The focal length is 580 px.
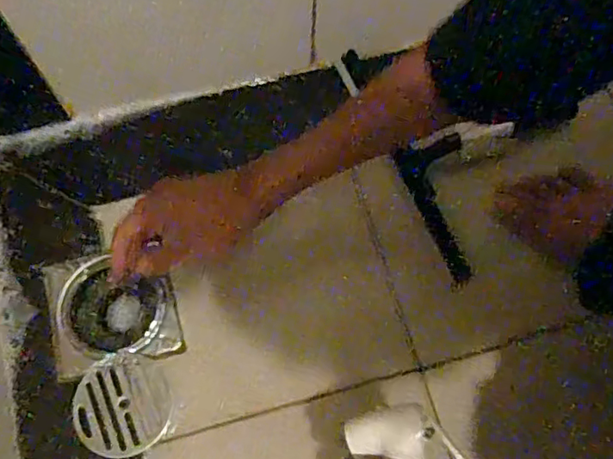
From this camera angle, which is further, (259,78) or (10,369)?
(259,78)

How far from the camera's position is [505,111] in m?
0.49

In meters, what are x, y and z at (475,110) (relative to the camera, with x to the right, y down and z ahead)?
(0.146, -0.103, 0.498)

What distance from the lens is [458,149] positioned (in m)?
0.52

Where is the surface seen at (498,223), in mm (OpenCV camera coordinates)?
(180, -5, 539)

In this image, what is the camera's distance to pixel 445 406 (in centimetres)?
53.4

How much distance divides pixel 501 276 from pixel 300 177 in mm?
214

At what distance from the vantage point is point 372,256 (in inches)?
22.31

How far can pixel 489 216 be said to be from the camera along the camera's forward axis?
53.8 cm

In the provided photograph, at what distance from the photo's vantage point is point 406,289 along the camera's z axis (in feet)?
1.84

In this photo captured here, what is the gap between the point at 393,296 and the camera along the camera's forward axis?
0.56 meters

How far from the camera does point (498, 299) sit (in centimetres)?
54.7

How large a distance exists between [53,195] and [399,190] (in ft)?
1.17

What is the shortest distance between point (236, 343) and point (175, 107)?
27.3 cm

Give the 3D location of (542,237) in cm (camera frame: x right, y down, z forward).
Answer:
(21.6, 0.7, 52.8)

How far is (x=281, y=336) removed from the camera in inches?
22.00

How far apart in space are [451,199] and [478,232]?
4.0 cm

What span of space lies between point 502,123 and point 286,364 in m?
0.29

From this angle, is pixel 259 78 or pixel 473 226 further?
pixel 259 78

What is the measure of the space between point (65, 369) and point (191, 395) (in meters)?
0.12
